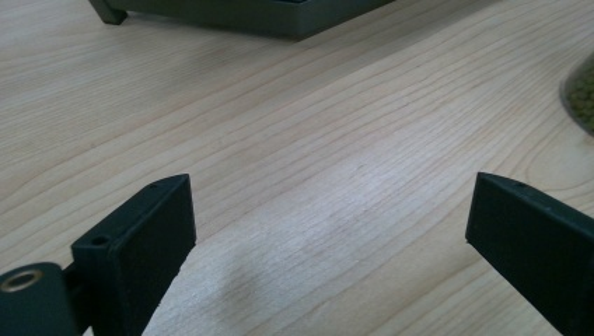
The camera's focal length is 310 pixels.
Check the photo: how much farther is point x=441, y=81 than point x=383, y=251?
[A] 2.6 cm
[B] 5.0 cm
[C] 0.7 cm
[D] 1.3 cm
B
Please report the distance between the lens and point x=542, y=51.
[A] 20.4 cm
[B] 11.6 cm
[C] 6.6 cm
[D] 35.7 cm
A
If I drew a straight line from point x=279, y=65 to point x=542, y=51, how long would it be?
[A] 26.9 cm
[B] 17.8 cm
B
Point x=378, y=53 is how far from the camera?
[A] 9.2 cm
[B] 19.9 cm
B
Which of point x=128, y=151 or point x=279, y=65 is the shorter distance from the camera?
[A] point x=128, y=151
[B] point x=279, y=65
A
